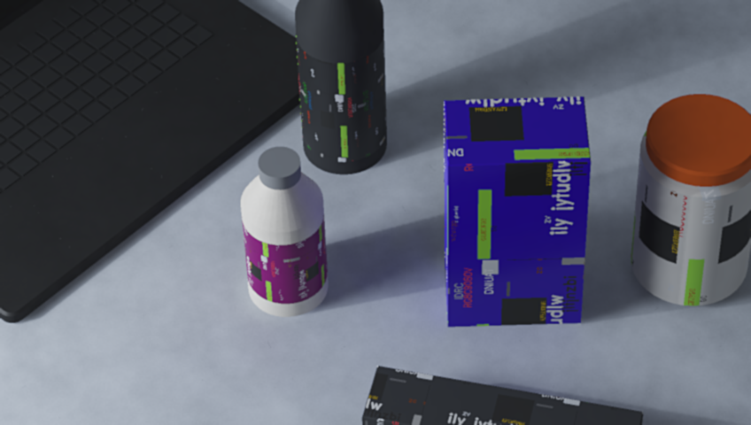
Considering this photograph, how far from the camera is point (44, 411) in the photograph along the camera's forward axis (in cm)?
180.0

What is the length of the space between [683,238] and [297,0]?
1.463 ft

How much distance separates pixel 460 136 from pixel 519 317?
17.3 cm

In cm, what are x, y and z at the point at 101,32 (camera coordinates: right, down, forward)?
(-22.2, -14.6, 203.6)

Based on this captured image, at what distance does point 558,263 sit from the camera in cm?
179.1

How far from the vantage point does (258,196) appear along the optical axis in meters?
1.78

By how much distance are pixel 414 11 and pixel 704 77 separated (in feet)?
0.80

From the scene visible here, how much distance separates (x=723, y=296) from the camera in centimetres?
184.4

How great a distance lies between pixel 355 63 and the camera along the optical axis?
1856 mm

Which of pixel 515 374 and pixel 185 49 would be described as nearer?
pixel 515 374

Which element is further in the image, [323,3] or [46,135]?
[46,135]

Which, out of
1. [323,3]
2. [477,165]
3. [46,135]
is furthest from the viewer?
[46,135]

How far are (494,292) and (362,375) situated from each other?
11.2 cm

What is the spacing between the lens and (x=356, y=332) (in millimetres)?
1842

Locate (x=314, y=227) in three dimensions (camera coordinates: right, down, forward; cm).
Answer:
(-4.3, 1.1, 179.5)

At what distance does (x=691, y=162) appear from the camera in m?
1.75

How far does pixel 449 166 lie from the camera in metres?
1.71
